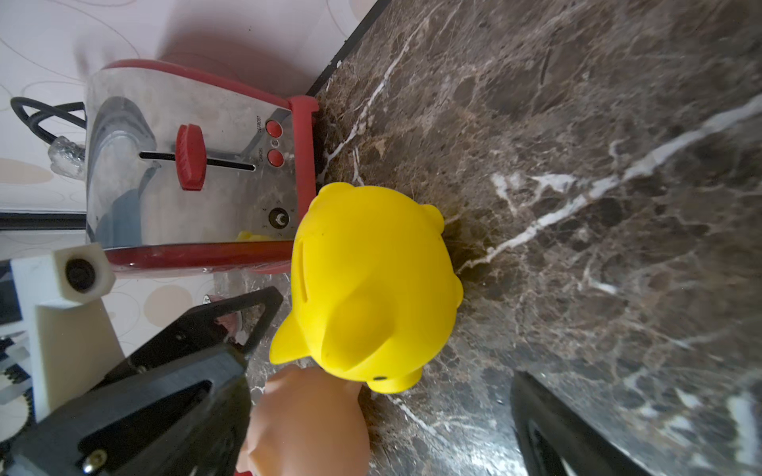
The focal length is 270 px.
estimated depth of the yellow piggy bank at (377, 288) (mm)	129
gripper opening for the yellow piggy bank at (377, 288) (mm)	96
